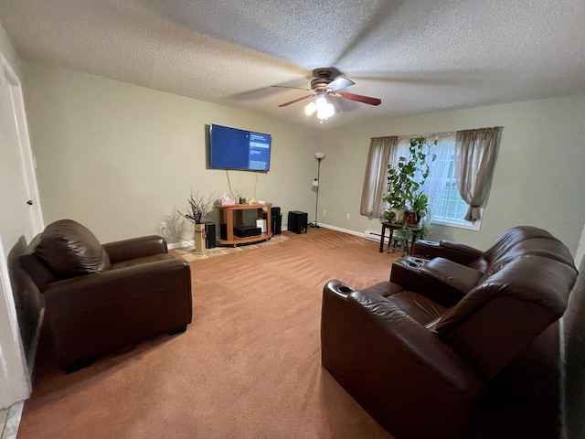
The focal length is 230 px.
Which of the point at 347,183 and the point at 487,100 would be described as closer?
the point at 487,100

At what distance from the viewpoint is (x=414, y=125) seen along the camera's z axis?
409cm

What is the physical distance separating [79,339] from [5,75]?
2397 millimetres

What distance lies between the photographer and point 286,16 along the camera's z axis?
165 cm

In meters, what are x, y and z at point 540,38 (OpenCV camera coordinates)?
(1.87, -1.36, 1.74)

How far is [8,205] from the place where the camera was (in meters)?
1.57

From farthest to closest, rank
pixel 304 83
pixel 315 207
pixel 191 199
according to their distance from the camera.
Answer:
pixel 315 207, pixel 191 199, pixel 304 83

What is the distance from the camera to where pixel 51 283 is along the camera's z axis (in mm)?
1352

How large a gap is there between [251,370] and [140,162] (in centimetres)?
320

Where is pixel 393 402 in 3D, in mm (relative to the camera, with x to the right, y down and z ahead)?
(470, 852, 1074)

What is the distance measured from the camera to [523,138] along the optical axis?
3.13m

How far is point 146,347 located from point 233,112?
3676mm

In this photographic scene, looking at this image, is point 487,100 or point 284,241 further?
point 284,241

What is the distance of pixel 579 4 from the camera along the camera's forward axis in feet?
4.57

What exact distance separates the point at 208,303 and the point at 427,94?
12.0ft

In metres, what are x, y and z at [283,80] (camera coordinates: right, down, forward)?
(-0.10, -1.68, 2.78)

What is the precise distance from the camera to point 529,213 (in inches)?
124

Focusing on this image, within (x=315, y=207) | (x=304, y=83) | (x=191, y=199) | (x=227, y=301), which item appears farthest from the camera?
(x=315, y=207)

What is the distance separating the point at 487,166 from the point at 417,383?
11.9 feet

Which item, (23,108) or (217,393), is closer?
(217,393)

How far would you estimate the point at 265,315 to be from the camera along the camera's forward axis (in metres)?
2.09

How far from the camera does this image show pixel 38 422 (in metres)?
1.15

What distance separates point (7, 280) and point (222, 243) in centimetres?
278
